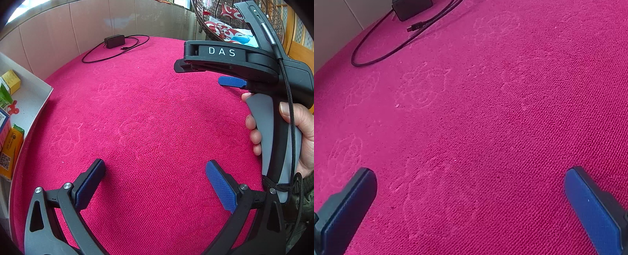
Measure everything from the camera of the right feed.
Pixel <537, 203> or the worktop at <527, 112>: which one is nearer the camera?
Pixel <537, 203>.
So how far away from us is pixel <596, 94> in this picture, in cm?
About 14.3 cm.
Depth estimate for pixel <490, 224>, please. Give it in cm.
About 12.3 cm.
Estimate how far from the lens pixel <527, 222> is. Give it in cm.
About 11.5 cm.
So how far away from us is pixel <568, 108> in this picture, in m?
About 0.146 m.
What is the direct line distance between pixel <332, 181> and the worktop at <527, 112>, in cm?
About 19.5 cm.
